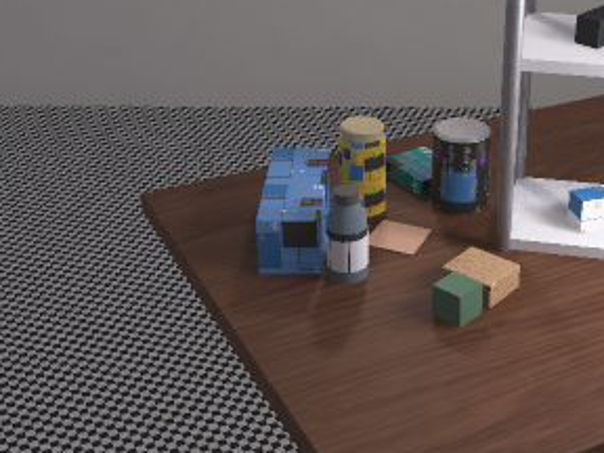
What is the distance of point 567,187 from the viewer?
4.574 ft

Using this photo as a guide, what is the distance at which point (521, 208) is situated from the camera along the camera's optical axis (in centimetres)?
134.8

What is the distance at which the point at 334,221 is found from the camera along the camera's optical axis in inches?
47.37

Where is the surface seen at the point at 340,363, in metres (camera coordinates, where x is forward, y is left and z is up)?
(1.102, -0.040, -0.141)

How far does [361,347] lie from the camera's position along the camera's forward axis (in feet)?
3.695

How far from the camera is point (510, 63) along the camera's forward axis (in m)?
1.166

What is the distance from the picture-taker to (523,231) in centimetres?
129.6

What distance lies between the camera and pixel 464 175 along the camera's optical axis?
1.334m

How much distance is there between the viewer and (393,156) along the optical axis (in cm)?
147.5

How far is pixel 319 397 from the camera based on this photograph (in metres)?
1.056
